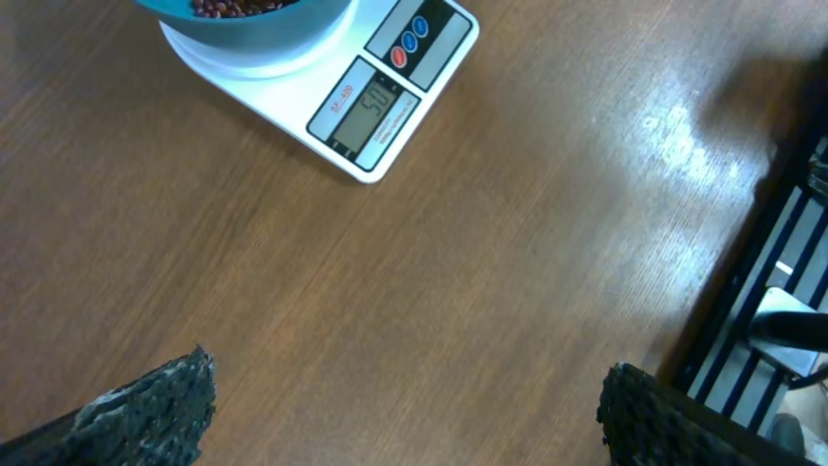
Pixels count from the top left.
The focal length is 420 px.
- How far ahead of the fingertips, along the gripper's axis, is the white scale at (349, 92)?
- 24.3 centimeters
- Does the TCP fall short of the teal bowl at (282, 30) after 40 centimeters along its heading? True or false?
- false
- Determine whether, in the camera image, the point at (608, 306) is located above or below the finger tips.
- above
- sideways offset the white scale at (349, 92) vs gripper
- 4.6 centimeters to the left
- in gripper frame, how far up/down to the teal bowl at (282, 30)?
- 7.1 centimeters up
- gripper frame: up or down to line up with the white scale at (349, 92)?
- up
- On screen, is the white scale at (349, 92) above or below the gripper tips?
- above
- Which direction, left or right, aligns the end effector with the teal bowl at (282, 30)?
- left
